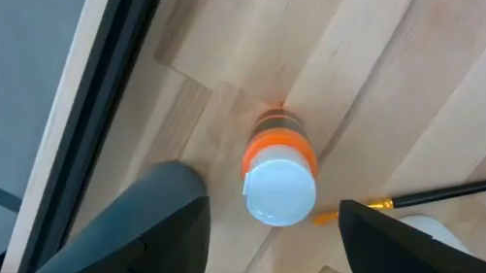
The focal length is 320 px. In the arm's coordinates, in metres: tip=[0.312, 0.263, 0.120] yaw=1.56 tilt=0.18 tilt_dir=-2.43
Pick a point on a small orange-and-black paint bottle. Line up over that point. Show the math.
Small orange-and-black paint bottle: at (276, 173)
Going straight down, the gripper lands at: (276, 205)
Gap right in the image: about 0.000 m
Gap up in the image: about 0.012 m
Image right, in the arm's axes = (cos(yaw), sin(yaw)) = (cos(1.56), sin(1.56)) = (0.011, 1.000)
Image up, in the arm's axes = (-sin(yaw), cos(yaw)) = (-1.000, 0.011)
Move = gap right * image right + gap up * image up = 0.000 * (0.011, 1.000) + 0.012 * (-1.000, 0.011) = (-0.012, 0.000) m
Goal = tip + move = (0.312, 0.263) + (-0.012, 0.000) = (0.300, 0.263) m
Distance to move = sqrt((-0.012)^2 + 0.000^2) = 0.012 m
Lined up before moving (within 0.02 m)? 0.012 < 0.02, so yes
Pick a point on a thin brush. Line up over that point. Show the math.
Thin brush: at (448, 189)
Going straight down, the gripper lands at: (276, 205)
Gap right in the image: about 0.112 m
Gap up in the image: about -0.026 m (as if seen from straight overhead; perspective puts the point's pixel above the landing spot)
Image right, in the arm's axes = (cos(yaw), sin(yaw)) = (cos(1.56), sin(1.56)) = (0.011, 1.000)
Image up, in the arm's axes = (-sin(yaw), cos(yaw)) = (-1.000, 0.011)
Move = gap right * image right + gap up * image up = 0.112 * (0.011, 1.000) + (-0.026) * (-1.000, 0.011) = (0.027, 0.112) m
Goal = tip + move = (0.312, 0.263) + (0.027, 0.112) = (0.339, 0.375) m
Distance to move = sqrt(0.027^2 + 0.112^2) = 0.115 m
Lined up before moving (within 0.02 m)? 0.115 >= 0.02, so no
